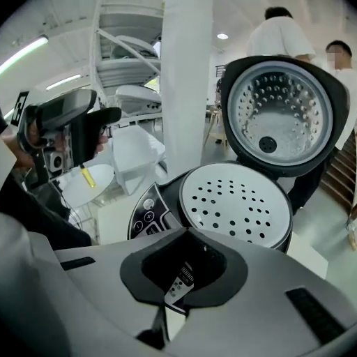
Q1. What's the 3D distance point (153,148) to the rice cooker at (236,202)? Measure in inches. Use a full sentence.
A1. From point (153,148) to the rice cooker at (236,202) it is 45.7 inches.

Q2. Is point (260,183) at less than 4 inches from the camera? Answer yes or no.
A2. No

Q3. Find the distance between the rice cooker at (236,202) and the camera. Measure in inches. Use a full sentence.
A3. Looking through the camera, the rice cooker at (236,202) is about 8.8 inches away.

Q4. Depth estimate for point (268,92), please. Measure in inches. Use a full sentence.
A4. From the lens, point (268,92) is about 5.9 inches away.

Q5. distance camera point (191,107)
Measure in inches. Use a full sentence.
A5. The camera is separated from point (191,107) by 23.5 inches.

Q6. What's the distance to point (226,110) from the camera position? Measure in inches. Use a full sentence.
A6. From the lens, point (226,110) is about 9.6 inches away.

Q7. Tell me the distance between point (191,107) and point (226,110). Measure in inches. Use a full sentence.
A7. The actual distance between point (191,107) and point (226,110) is close to 17.5 inches.

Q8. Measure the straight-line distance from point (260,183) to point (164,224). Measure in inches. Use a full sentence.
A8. From point (260,183) to point (164,224) it is 10.4 inches.

